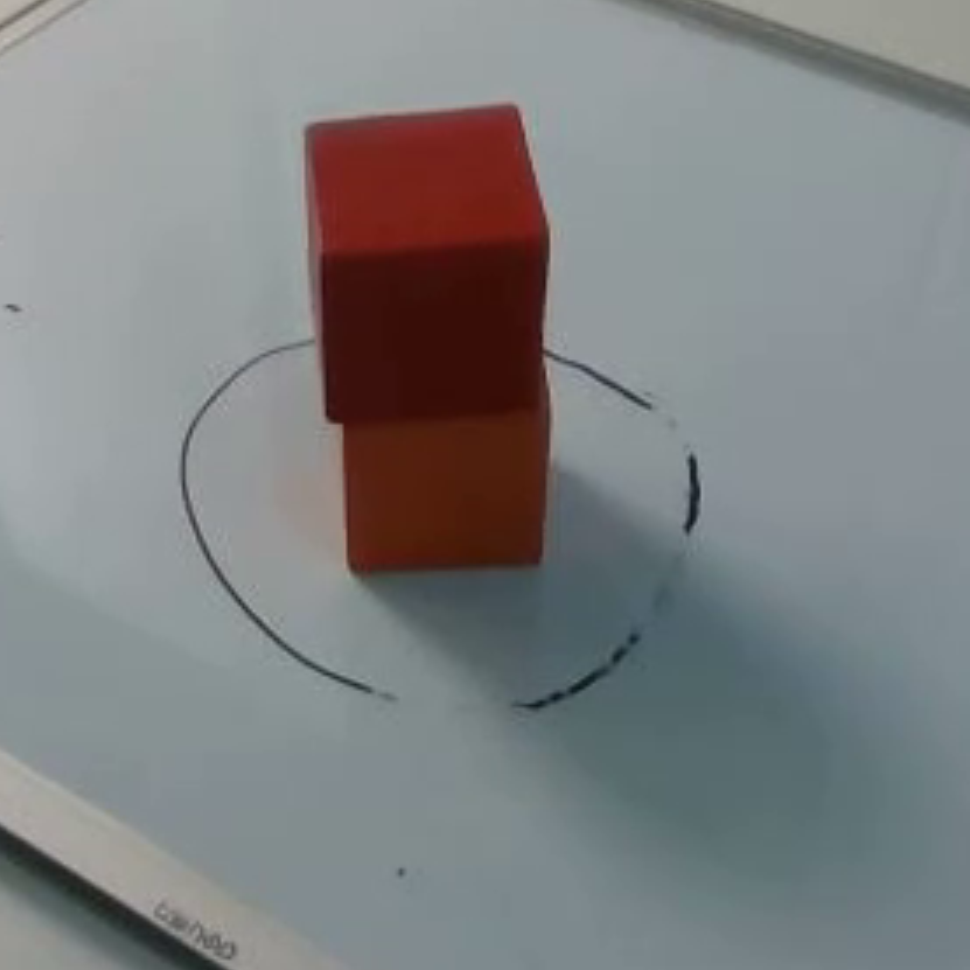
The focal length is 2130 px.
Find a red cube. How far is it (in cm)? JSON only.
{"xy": [432, 239], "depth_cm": 45.8}
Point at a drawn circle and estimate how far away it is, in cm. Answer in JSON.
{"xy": [470, 635], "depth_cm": 51.8}
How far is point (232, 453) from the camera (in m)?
0.565
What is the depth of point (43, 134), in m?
0.672
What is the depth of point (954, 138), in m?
0.654
